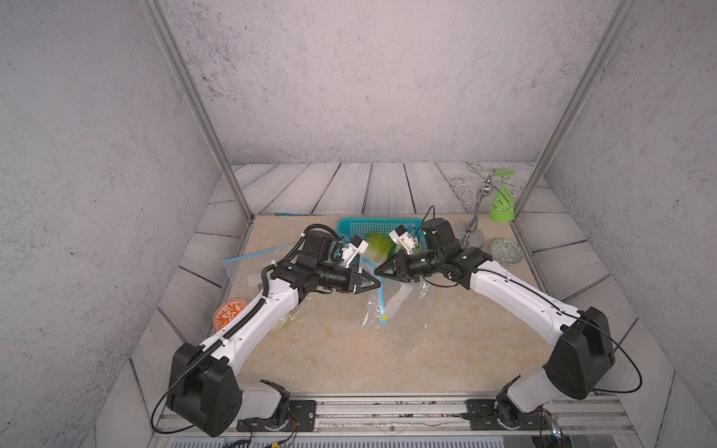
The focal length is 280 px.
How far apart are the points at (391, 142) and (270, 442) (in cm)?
97.3
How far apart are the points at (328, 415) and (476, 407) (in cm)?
39.7
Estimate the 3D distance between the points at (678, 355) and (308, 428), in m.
0.874
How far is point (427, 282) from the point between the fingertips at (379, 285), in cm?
12.3
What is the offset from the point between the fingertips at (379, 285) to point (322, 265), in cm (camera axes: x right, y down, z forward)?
-13.8, -5.7, -6.5
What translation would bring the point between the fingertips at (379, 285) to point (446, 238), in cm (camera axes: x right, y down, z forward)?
14.3, -12.2, -10.4
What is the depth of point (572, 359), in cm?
42.3
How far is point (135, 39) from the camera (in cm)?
67.3
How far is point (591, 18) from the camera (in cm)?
74.6
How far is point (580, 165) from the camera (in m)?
0.897
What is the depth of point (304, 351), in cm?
86.6
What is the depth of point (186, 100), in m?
0.866
